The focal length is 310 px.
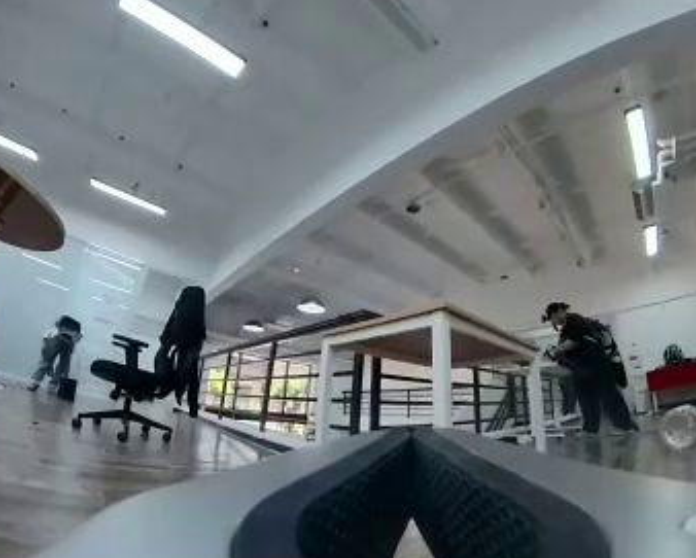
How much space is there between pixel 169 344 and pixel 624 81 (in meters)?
13.539

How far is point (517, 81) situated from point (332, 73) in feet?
20.789

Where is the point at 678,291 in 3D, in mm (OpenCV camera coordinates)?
(17199, 618, 10617)

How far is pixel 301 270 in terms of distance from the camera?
66.103ft

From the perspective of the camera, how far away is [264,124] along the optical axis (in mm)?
11134

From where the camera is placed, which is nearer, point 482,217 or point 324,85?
point 324,85

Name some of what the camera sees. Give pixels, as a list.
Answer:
- black office chair (145, 367)

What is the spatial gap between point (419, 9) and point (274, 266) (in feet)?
49.599

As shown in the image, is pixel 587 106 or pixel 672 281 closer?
pixel 587 106

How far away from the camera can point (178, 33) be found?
6.020 meters

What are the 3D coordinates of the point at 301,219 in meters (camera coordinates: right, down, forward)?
(-1.410, -1.786, 9.371)

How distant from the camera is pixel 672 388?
9160 millimetres

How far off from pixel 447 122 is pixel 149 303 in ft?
55.052

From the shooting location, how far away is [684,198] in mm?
7817

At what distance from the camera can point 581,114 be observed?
24.470ft

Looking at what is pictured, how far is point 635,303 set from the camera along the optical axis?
484.80 inches

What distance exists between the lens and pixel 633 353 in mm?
11827

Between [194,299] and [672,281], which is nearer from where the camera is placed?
[194,299]
